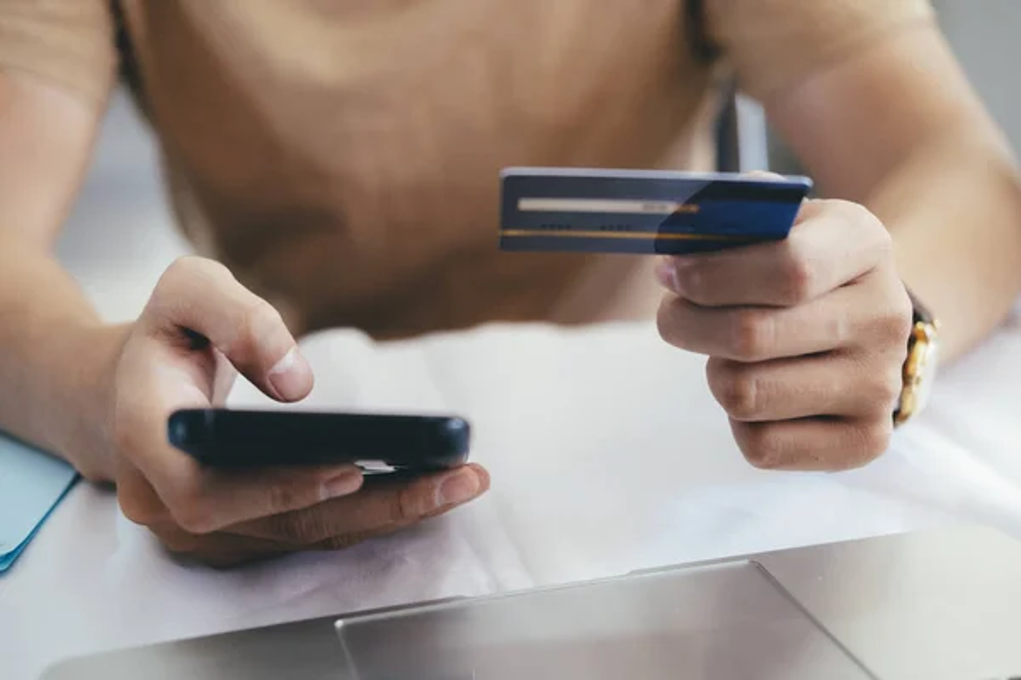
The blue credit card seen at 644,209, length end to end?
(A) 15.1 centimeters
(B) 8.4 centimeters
(B)
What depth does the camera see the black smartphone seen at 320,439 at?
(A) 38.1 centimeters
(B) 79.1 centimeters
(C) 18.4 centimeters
(A)
